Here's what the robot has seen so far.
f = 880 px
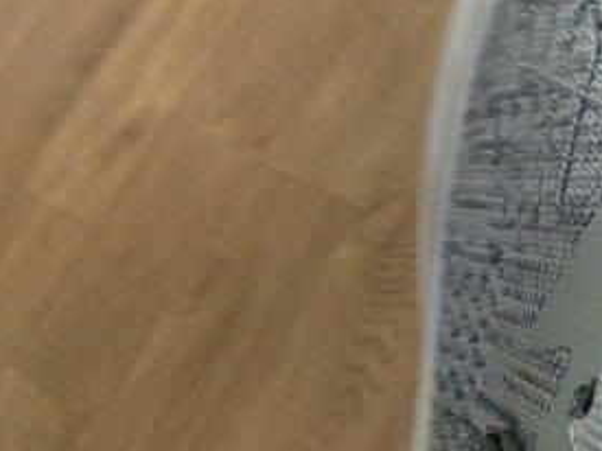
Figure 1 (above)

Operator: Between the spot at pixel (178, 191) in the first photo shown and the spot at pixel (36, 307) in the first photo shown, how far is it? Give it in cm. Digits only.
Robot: 15.6
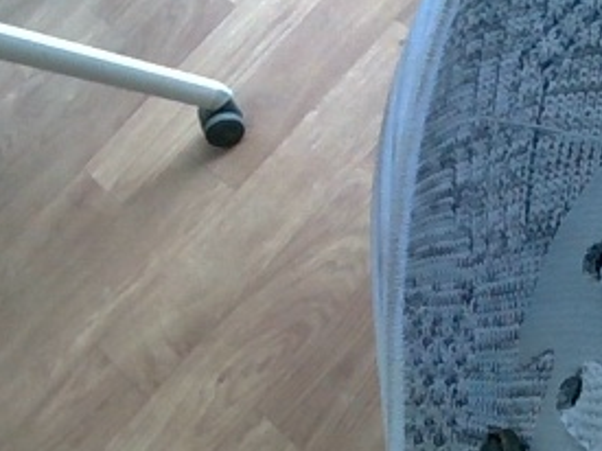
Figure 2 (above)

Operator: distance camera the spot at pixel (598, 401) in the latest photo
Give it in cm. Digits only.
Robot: 7.6
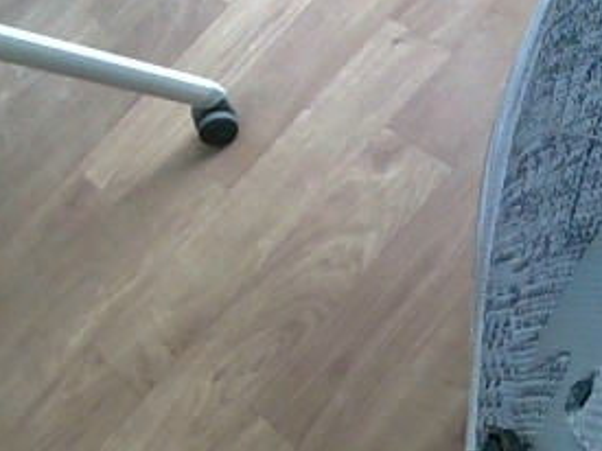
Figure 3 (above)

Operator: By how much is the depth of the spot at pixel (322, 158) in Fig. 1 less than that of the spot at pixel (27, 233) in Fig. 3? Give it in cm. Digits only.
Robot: 35.6
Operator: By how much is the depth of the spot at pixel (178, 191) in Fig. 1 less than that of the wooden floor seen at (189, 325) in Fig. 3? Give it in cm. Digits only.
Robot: 14.7
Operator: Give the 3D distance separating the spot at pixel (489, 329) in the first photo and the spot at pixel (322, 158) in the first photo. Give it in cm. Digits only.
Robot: 62.1
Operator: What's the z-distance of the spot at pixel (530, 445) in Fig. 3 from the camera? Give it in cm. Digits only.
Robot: 8.0
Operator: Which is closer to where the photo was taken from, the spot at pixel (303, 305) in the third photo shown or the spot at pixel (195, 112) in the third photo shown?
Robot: spot at pixel (303, 305) in the third photo shown
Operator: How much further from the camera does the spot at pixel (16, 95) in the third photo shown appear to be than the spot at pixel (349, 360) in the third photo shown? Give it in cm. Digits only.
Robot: 38.4
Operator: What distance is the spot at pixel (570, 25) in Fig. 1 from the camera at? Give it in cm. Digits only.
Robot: 10.7
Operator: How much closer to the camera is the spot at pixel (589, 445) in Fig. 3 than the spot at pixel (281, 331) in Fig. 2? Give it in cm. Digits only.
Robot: 79.6
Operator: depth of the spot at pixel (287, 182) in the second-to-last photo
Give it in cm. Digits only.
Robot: 95.8
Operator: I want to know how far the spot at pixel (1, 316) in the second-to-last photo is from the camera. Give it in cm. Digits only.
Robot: 102.6
